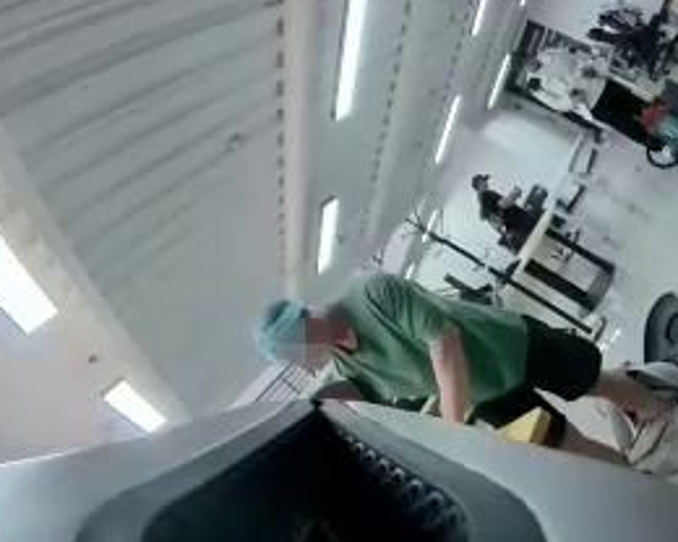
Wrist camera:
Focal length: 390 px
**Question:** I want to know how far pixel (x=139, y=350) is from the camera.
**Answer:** Pixel (x=139, y=350) sits about 3.04 m away.

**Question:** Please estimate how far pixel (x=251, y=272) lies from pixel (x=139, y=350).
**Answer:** 1.32 m or so.

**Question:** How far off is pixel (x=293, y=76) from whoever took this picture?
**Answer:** The camera is 2.69 m from pixel (x=293, y=76).

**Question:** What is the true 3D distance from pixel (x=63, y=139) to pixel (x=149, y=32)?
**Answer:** My estimate is 0.75 m.

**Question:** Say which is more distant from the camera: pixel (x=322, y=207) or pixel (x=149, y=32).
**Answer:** Pixel (x=322, y=207), it's more distant.

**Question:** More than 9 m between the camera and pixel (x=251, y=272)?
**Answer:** No

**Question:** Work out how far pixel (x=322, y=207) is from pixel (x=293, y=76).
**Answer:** The distance is about 1.54 m.

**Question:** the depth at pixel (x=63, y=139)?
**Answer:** Roughly 1.74 m.

